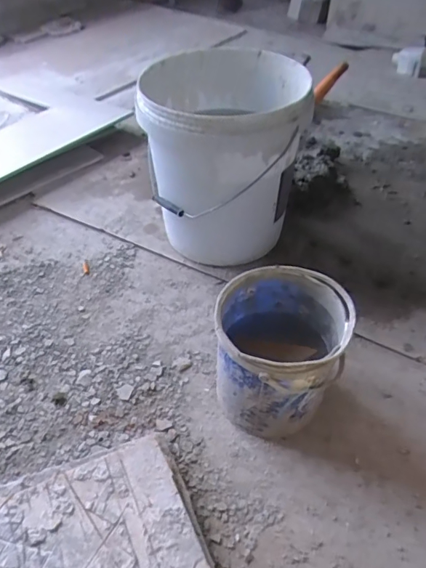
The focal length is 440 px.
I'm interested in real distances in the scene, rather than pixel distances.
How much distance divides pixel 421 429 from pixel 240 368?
31.9 centimetres

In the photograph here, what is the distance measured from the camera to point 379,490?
0.605 m

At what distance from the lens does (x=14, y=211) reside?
1.014 metres

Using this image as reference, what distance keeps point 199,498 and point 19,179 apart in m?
0.866

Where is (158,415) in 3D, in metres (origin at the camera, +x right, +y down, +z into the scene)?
(-0.084, 0.202, 0.675)

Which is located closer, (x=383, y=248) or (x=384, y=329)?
(x=384, y=329)

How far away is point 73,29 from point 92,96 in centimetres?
60.5

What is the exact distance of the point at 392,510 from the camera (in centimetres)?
58.9

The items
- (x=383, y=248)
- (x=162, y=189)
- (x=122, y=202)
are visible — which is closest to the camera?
(x=162, y=189)

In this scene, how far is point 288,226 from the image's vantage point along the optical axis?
3.121ft

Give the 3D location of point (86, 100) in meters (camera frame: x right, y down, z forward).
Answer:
(-0.368, -0.533, 1.301)

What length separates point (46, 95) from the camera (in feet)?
4.394

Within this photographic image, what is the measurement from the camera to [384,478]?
616 mm

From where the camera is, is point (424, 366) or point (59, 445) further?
point (424, 366)

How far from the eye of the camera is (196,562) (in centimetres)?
50.4

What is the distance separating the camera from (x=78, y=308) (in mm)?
822

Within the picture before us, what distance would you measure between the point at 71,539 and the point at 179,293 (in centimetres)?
45.0

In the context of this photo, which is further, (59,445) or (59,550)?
(59,445)

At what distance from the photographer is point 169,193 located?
79.7cm

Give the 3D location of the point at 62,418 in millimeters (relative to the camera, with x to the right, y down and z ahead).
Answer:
(-229, 204, 671)

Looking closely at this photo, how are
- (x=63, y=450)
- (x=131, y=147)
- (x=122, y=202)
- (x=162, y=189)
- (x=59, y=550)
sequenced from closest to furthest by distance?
(x=59, y=550), (x=63, y=450), (x=162, y=189), (x=122, y=202), (x=131, y=147)

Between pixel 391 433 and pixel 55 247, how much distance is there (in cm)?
72.3

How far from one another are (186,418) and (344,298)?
0.298 m
